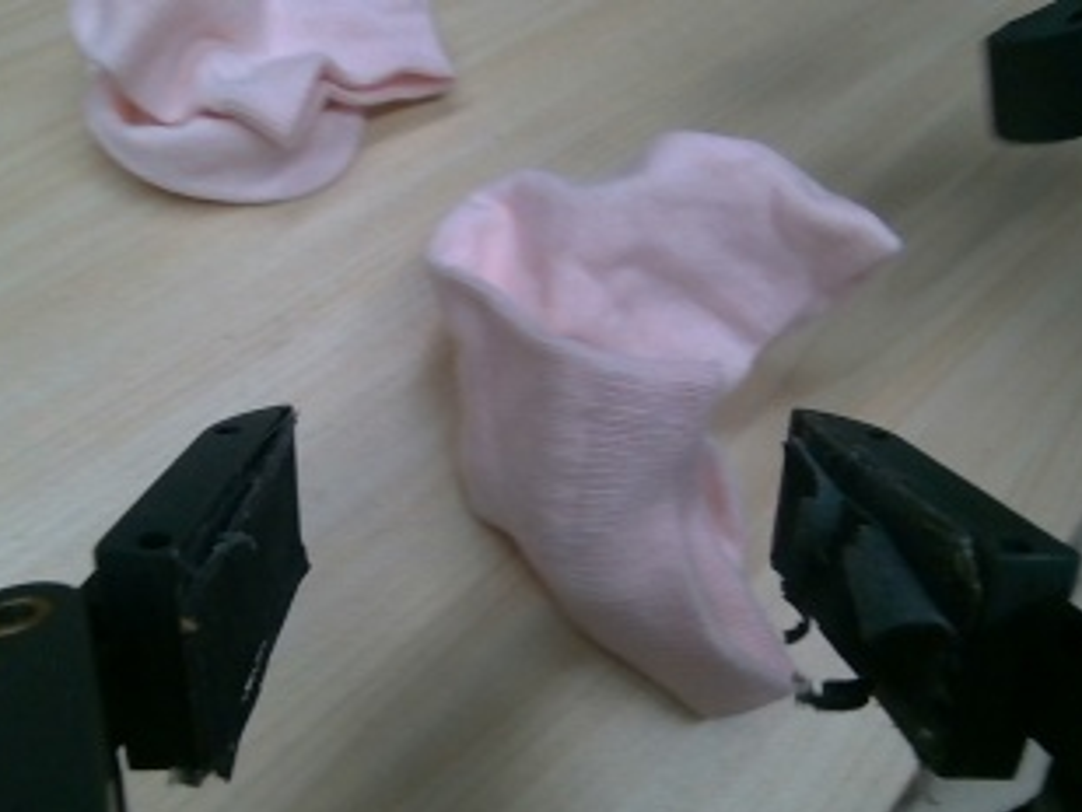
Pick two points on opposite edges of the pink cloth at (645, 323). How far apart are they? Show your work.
Real size ≈ 9.3 cm
Edges: (574, 618), (691, 135)
Apparent size = sqrt((691 - 574)^2 + (618 - 135)^2) = 497 px
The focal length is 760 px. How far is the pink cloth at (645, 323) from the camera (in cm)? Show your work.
Distance = focal length * real size / apparent size = 760 * 9.3 / 497 = 14.2 cm
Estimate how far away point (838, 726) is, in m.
0.143
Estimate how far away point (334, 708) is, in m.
0.133
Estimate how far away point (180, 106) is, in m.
0.172
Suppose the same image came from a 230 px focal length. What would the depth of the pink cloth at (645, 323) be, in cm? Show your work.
Distance = focal length * real size / apparent size = 230 * 9.3 / 497 = 4.3 cm
